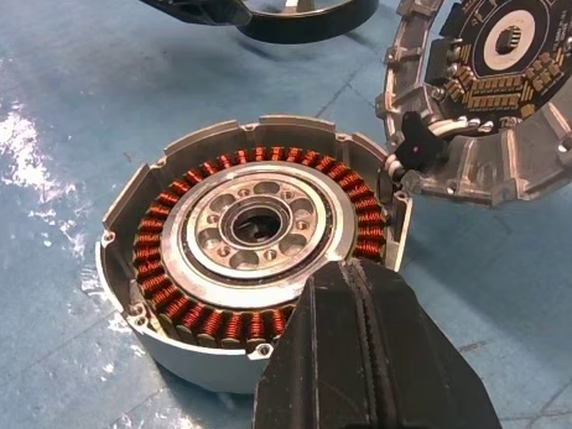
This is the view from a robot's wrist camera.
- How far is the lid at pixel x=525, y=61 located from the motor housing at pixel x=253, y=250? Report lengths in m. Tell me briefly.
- Approximately 0.092 metres.
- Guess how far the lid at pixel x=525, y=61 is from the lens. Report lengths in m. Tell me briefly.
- 0.129 metres from the camera.
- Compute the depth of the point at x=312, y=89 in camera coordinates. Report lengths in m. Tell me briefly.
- Looks like 0.253 metres.
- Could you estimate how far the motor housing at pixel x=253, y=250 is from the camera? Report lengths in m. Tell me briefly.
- Roughly 0.147 metres.
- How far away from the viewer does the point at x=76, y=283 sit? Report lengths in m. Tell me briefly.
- About 0.181 metres from the camera.
